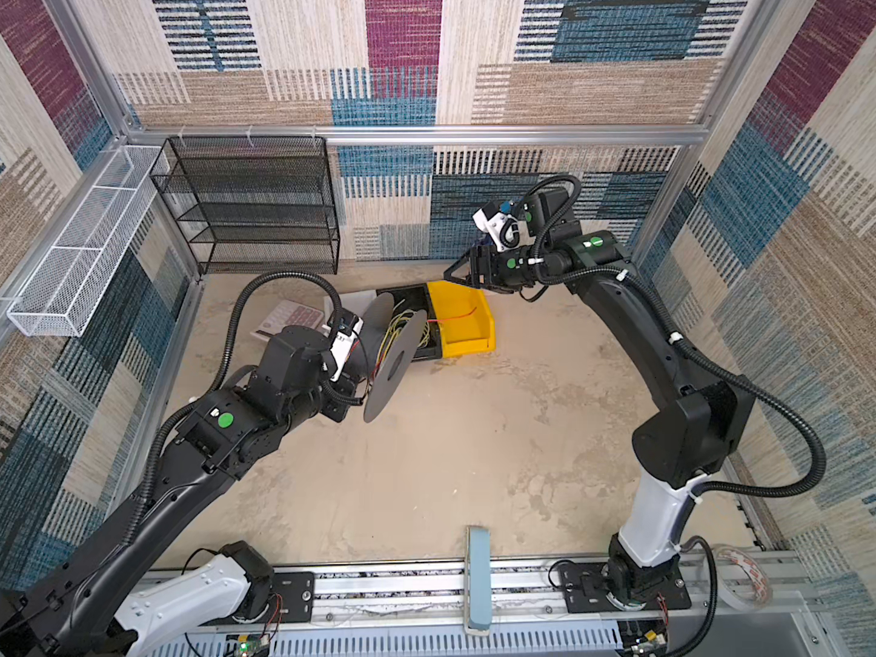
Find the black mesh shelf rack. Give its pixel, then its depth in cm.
(249, 199), 112.2 cm
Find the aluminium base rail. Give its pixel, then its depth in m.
(373, 598), 0.756 m
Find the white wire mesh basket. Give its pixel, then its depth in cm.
(61, 296), 71.5 cm
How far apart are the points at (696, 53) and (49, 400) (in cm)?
131.5
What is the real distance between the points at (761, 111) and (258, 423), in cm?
101.6
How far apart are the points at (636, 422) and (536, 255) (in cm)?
52.7
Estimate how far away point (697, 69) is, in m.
0.910
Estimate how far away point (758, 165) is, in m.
0.852
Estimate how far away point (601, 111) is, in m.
0.972
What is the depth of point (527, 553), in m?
0.791
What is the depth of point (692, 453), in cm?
49.6
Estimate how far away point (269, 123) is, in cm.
96.2
